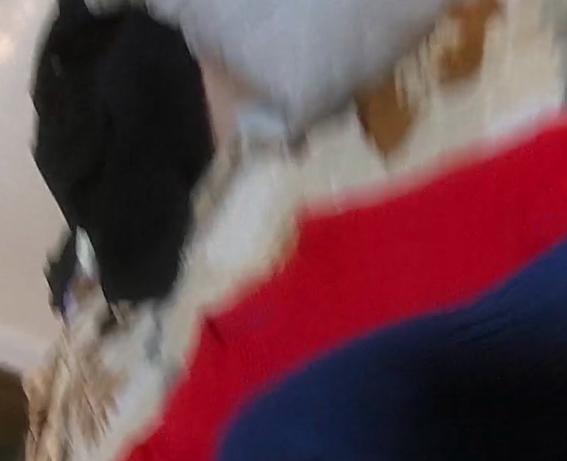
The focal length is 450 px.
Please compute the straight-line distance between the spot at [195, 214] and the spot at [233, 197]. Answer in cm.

About 8.0 centimetres.

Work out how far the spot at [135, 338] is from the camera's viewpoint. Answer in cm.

About 45.3 centimetres.

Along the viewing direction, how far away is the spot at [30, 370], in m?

About 1.170 metres.

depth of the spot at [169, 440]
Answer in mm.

About 272 millimetres.

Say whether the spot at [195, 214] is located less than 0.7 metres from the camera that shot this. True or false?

True.

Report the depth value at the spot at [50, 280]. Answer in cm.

About 91.3 centimetres.

